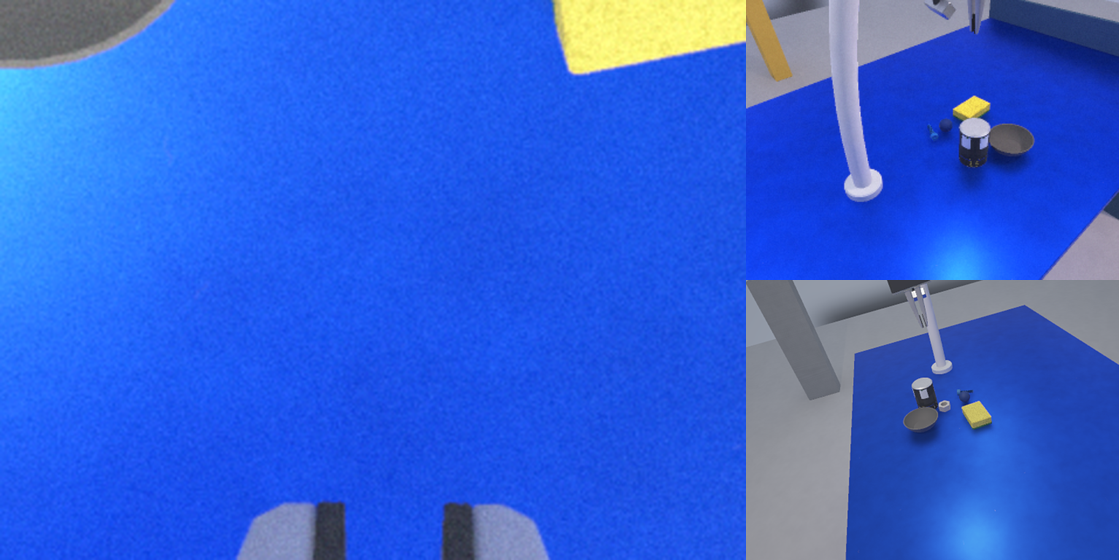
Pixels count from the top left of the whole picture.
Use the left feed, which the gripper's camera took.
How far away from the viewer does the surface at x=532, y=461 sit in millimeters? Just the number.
582

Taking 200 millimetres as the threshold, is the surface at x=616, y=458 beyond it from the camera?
yep

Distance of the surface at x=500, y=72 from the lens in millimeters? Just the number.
445

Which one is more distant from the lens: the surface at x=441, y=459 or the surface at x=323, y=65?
surface at x=441, y=459

